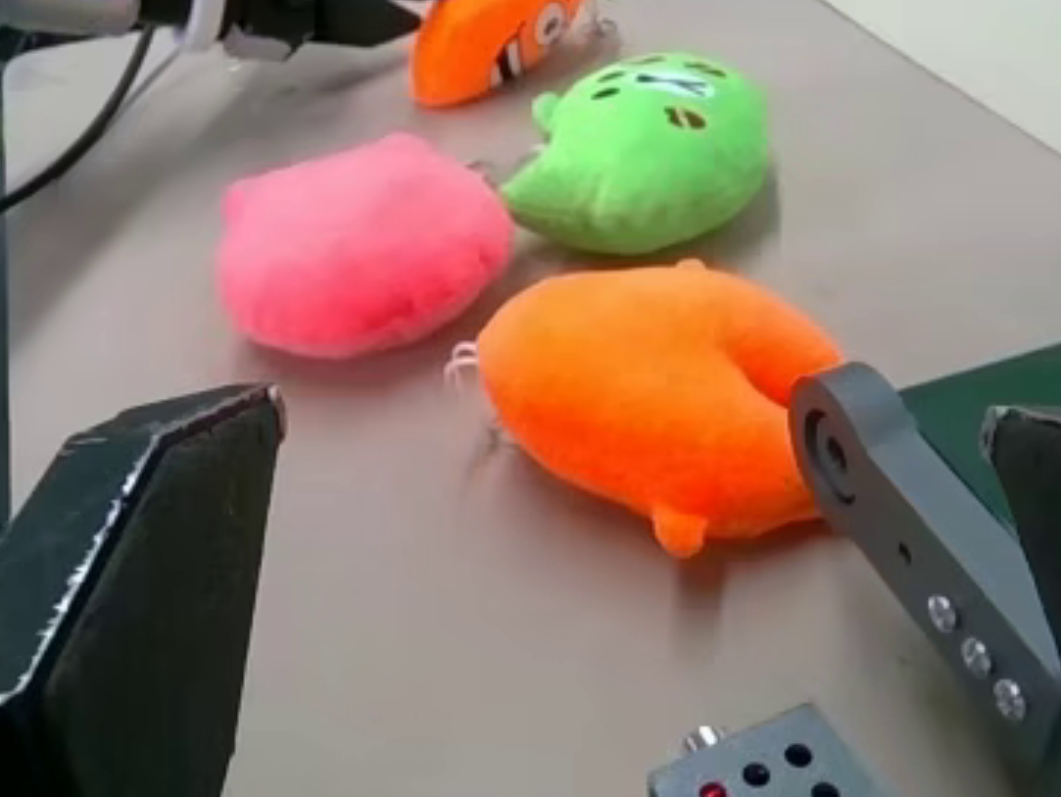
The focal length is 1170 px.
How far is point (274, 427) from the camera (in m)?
0.102
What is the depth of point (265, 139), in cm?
50.3
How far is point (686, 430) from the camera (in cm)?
29.8
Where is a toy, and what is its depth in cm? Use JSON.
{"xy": [360, 248], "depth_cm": 36.2}
